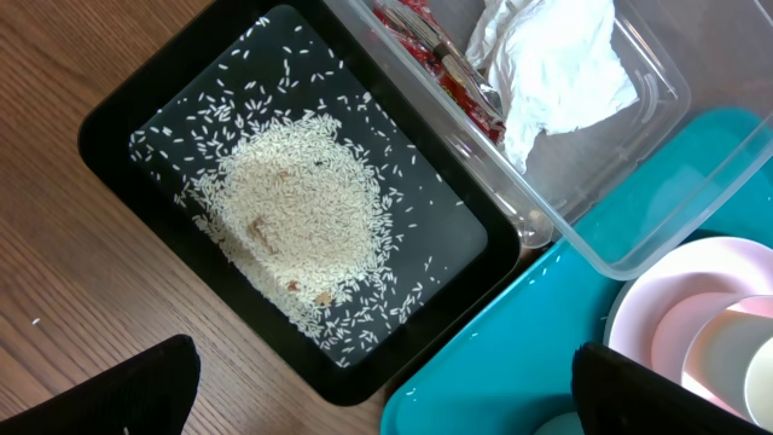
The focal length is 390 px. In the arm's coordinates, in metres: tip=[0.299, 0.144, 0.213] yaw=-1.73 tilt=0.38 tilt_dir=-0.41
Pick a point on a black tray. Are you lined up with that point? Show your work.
Black tray: at (175, 67)
Going straight down, the gripper lands at: (359, 237)
Gap right in the image ≈ -0.129 m
Gap up in the image ≈ 0.124 m
Image right, in the arm's axes = (cos(yaw), sin(yaw)) = (cos(-1.73), sin(-1.73)) = (-0.159, -0.987)
Image up, in the arm's axes = (-sin(yaw), cos(yaw)) = (0.987, -0.159)
Move = gap right × image right + gap up × image up = -0.129 × (-0.159, -0.987) + 0.124 × (0.987, -0.159) = (0.143, 0.108) m
Target = tip + move = (0.299, 0.144) + (0.143, 0.108) = (0.442, 0.252) m
Distance to move = √(0.143² + 0.108²) = 0.179 m
Lined up (within 0.02 m)? 0.179 ≥ 0.02, so no
